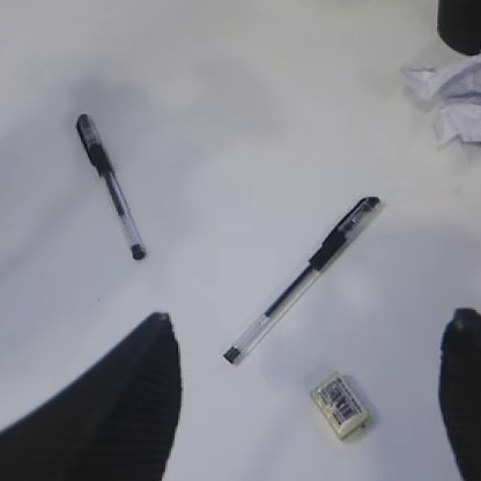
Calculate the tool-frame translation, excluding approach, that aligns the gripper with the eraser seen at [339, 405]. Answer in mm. Shift 22 mm right and 170 mm down.
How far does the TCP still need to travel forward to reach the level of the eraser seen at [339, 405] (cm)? Something like 15.6 cm.
